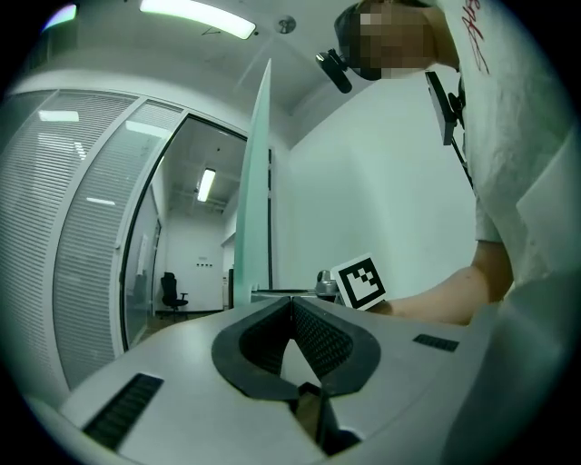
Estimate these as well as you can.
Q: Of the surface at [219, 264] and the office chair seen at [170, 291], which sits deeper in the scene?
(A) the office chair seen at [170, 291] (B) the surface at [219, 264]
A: B
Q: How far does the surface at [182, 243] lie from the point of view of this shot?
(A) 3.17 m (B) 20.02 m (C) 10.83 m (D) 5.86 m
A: A
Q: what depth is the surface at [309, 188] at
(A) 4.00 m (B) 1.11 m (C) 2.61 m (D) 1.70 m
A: B
